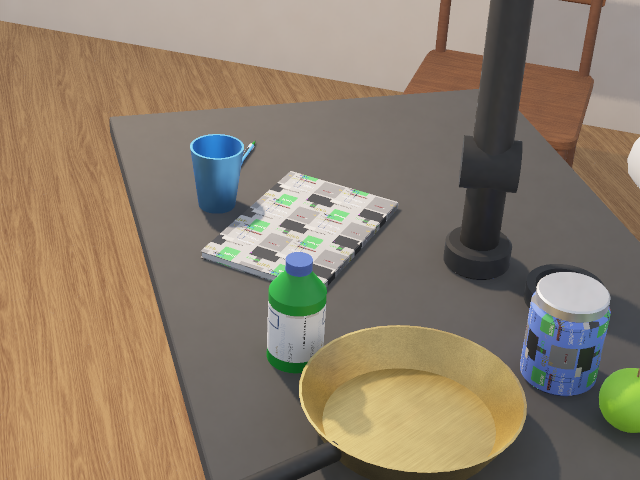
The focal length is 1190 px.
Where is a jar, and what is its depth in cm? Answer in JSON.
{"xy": [565, 333], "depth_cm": 128.2}
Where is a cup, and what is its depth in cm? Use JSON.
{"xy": [216, 171], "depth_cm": 158.4}
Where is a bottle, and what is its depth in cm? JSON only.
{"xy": [295, 314], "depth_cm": 130.1}
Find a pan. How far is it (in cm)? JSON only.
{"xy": [405, 406], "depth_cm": 129.9}
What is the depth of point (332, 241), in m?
1.56
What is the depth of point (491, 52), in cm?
139.9
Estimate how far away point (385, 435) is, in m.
1.26
